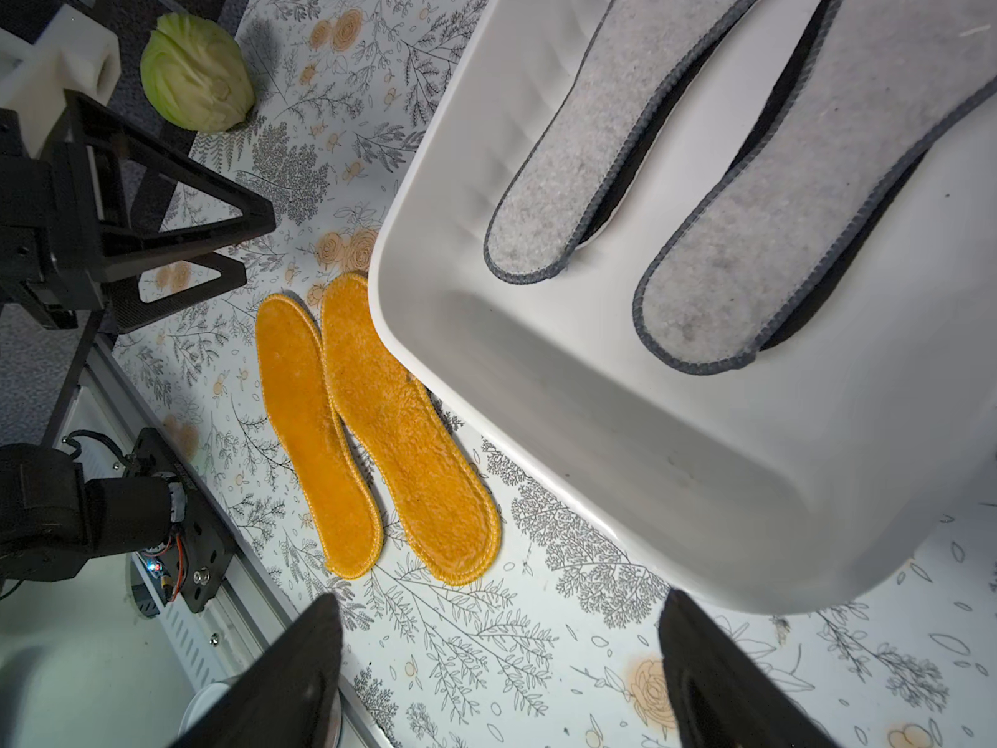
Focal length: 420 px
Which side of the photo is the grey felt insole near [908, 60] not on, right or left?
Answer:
left
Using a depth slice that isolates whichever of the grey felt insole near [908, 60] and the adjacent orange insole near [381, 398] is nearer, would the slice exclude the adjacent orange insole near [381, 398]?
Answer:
yes
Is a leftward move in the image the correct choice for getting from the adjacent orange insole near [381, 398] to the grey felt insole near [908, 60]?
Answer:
no
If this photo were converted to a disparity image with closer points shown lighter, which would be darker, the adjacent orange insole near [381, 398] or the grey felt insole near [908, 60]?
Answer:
the adjacent orange insole
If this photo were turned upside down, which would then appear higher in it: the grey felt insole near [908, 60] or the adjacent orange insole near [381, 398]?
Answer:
the adjacent orange insole
